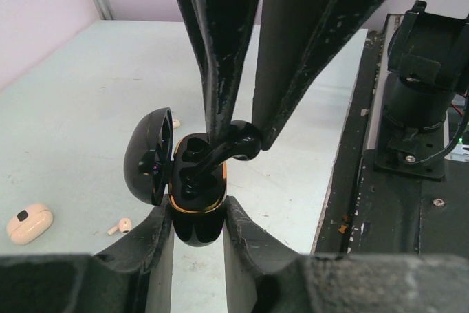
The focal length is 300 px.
**Set the gripper width for the cream case located at column 29, row 223: how wide is it?**
1.5 in

**Which object, the black earbud located at column 236, row 141 or the cream case located at column 29, row 223, has more distance to the camera?**
The cream case

**How far into the scene is the white earbud located at column 120, row 225, counting from the camera?**
14.0 in

**The bench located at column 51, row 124 — depth?**
21.1 in

**What's the distance from my viewpoint to the charging case located at column 197, row 206?**
4.4 in

